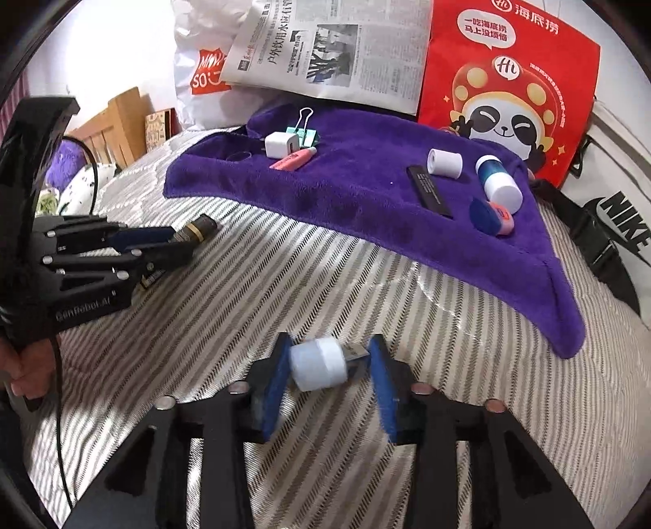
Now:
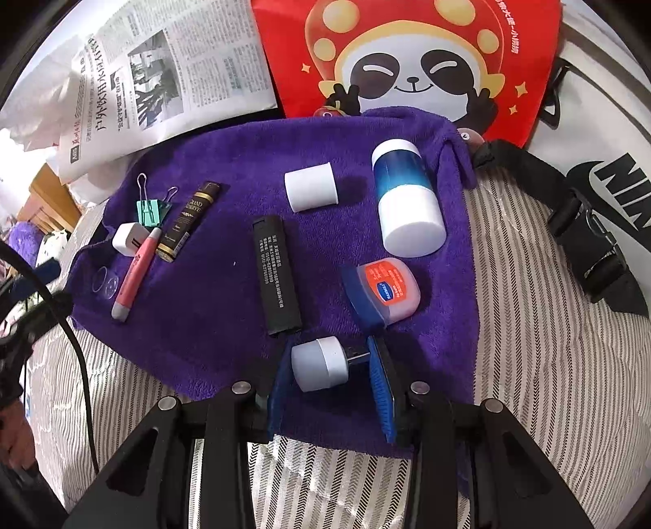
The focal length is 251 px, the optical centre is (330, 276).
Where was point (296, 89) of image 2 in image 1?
[433, 109]
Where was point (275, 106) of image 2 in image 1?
[414, 114]
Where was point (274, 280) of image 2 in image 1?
[431, 191]
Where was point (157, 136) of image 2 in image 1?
[318, 92]
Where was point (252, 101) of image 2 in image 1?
[400, 104]
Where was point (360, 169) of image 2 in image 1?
[466, 169]
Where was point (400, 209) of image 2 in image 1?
[501, 182]
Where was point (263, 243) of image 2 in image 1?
[419, 175]
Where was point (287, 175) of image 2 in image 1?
[435, 150]
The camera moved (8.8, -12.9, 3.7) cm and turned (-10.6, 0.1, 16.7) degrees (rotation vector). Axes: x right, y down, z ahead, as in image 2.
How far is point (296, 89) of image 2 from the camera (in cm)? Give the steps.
Same point in image 1: (433, 109)
Lens distortion: too large to triangulate
Depth ≈ 16.6 cm
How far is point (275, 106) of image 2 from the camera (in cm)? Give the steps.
Same point in image 1: (414, 114)
Lens distortion: too large to triangulate
Depth ≈ 18.5 cm
